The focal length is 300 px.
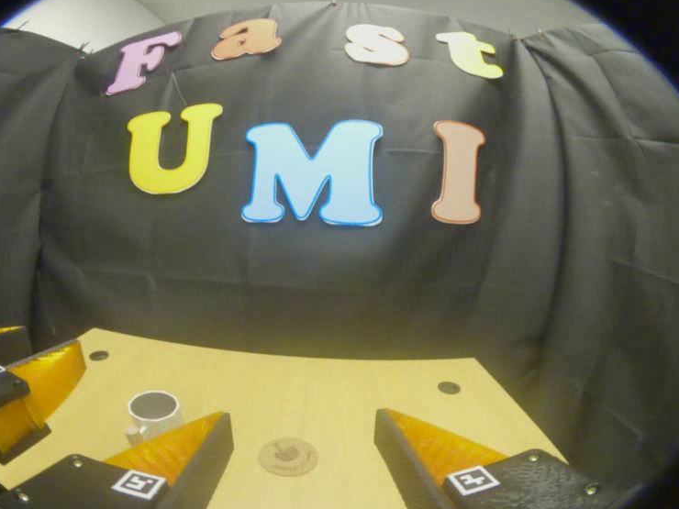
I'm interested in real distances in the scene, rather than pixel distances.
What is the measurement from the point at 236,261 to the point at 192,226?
17.1 cm

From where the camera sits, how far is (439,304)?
778 mm

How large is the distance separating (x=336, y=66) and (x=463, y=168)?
501mm

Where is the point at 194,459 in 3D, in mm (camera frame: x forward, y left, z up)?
(75, 53, -87)

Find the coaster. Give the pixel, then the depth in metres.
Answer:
(287,456), 0.352 metres

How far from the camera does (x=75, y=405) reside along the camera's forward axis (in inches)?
12.49

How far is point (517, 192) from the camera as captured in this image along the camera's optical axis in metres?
0.732

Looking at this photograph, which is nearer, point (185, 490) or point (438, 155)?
point (185, 490)

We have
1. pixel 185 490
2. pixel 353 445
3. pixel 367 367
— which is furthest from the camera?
pixel 367 367

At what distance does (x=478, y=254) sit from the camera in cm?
77.1

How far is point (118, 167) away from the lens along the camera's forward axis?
0.696 meters

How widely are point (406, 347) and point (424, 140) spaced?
65.5cm

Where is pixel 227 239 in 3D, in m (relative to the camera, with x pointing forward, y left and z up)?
(0.751, 0.300, 0.049)

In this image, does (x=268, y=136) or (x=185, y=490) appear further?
(x=268, y=136)

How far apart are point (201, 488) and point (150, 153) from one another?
934mm

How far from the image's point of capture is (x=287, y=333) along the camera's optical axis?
0.771m

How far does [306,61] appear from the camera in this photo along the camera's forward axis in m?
0.716

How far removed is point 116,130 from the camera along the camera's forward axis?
682mm
